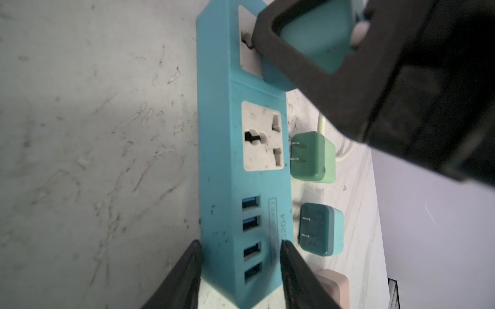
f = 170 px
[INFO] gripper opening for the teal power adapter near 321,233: 45 millimetres
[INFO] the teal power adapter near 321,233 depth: 155 millimetres
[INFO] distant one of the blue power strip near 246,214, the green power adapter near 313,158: The green power adapter
